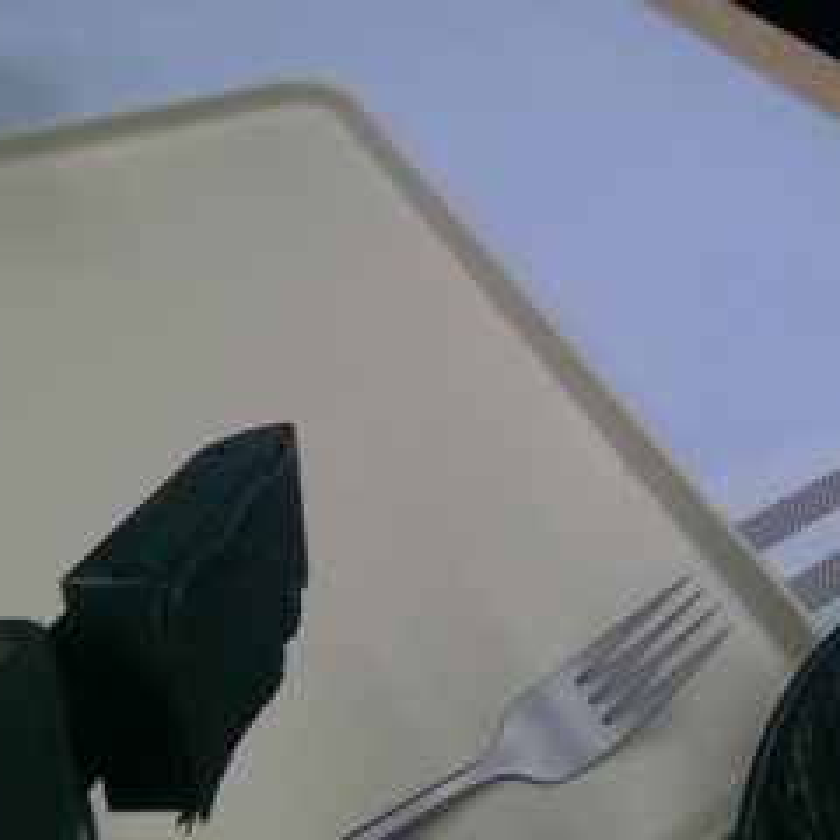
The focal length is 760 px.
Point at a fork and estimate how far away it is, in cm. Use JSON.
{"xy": [596, 698], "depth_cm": 19.7}
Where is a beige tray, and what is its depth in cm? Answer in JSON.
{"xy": [89, 295], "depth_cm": 28.3}
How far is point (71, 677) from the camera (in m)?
0.064
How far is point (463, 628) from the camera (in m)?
0.207
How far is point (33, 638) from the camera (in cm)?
6.2
